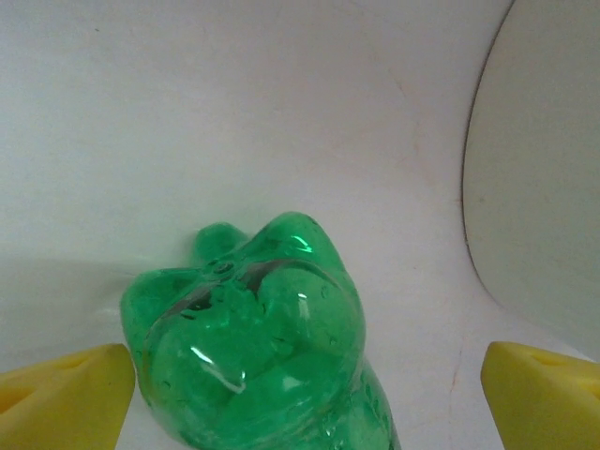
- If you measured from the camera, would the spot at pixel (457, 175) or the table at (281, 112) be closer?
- the table at (281, 112)
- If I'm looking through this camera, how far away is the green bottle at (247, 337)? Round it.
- about 3 in
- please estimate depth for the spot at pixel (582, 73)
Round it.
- about 5 in
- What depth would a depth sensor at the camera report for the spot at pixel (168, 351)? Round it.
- about 3 in
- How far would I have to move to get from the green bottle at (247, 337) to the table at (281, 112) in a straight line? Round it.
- about 3 in
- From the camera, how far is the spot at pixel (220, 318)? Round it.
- about 3 in
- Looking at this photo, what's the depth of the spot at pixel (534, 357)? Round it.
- about 3 in
